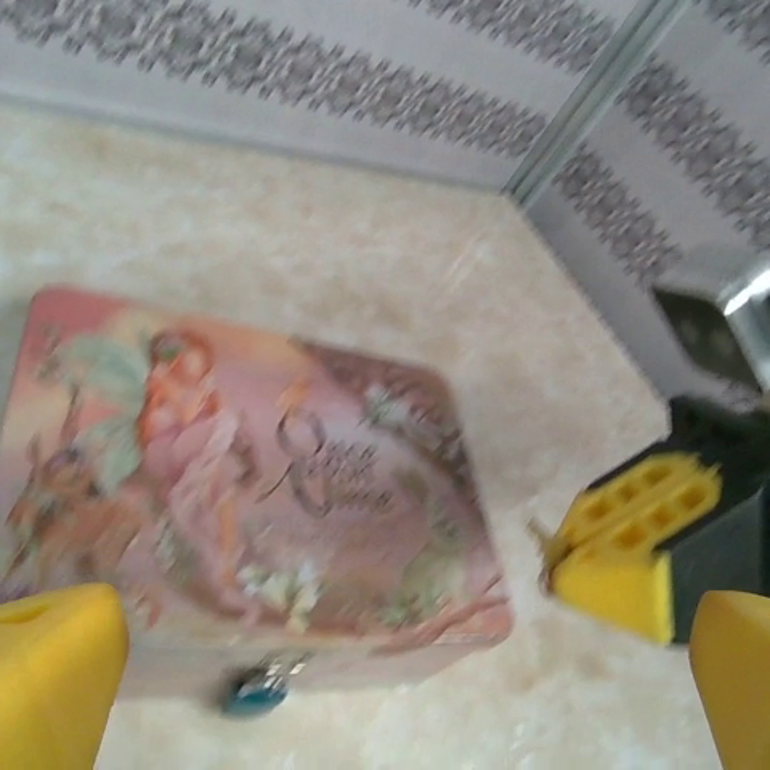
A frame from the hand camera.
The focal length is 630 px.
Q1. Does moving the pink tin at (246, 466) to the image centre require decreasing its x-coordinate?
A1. no

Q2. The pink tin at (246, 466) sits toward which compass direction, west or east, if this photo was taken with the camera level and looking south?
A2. east

